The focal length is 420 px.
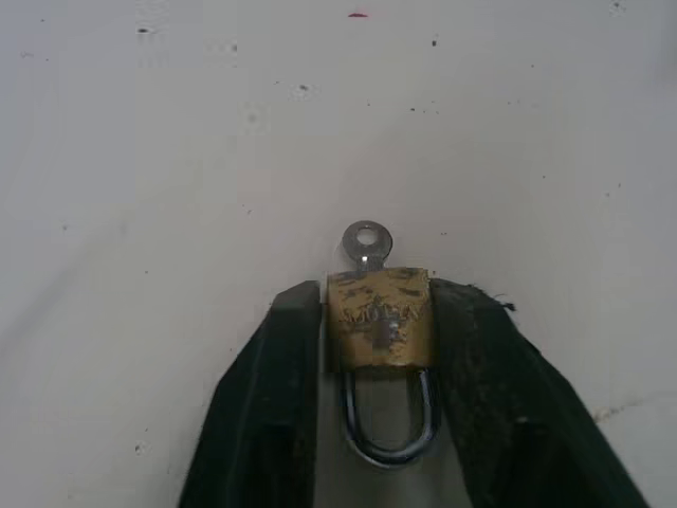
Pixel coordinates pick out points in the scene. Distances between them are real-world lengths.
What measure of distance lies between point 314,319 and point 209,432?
0.091 ft

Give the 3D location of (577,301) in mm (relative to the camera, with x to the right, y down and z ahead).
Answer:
(59, 11, 103)

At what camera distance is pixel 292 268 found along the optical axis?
0.110 m

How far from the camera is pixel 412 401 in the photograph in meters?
0.090

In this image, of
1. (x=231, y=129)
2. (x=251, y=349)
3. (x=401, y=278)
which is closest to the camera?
(x=251, y=349)

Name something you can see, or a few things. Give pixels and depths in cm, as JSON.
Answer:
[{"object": "small key", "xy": [365, 240], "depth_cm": 10.8}, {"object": "brass padlock", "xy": [379, 330], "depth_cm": 8.6}]

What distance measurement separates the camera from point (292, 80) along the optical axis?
0.462 ft

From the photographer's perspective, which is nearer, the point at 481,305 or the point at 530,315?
the point at 481,305

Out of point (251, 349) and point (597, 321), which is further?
point (597, 321)

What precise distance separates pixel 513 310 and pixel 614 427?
32mm

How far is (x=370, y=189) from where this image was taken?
120 millimetres

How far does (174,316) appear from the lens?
103 millimetres

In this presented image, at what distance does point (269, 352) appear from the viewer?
0.227 ft

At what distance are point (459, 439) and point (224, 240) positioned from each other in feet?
0.246

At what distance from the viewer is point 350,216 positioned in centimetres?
11.7

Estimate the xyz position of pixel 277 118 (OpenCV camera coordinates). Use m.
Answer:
(-0.019, -0.044, 0.133)

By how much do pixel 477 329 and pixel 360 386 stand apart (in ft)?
0.106

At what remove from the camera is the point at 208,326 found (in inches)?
4.02
